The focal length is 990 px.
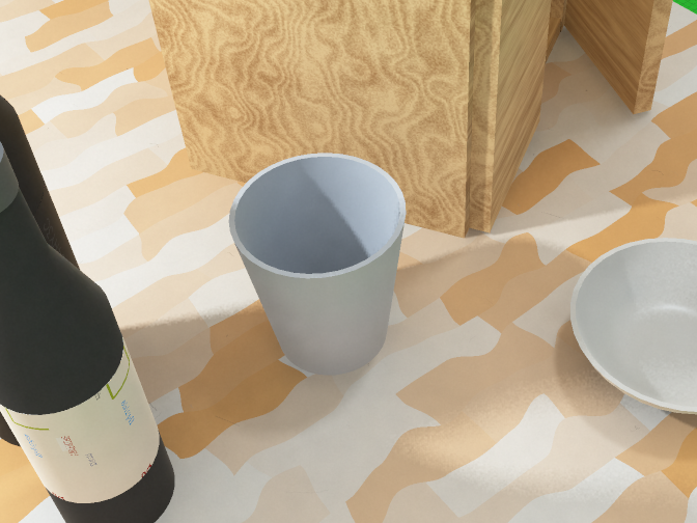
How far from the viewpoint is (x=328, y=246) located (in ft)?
1.913

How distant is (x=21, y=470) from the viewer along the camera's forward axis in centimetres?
53.8

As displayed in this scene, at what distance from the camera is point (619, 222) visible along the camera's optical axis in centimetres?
63.1

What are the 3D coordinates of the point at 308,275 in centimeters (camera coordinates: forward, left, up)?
(48.5, 1.9, -0.7)

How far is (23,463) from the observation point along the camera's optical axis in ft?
1.776

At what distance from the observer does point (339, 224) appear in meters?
0.572

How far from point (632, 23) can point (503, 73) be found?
0.548 feet

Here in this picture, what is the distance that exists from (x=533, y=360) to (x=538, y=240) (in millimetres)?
95

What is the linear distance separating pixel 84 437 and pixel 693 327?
0.342 m

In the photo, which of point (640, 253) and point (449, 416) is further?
point (640, 253)

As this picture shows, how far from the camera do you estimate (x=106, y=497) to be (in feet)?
1.561

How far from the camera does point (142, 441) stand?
1.552ft

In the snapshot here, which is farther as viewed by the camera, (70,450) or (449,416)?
(449,416)

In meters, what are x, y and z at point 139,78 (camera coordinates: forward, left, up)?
(0.768, 0.160, 0.140)

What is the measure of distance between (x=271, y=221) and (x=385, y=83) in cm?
10.2

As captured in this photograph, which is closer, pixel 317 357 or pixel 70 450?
pixel 70 450

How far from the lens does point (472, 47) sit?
20.82 inches
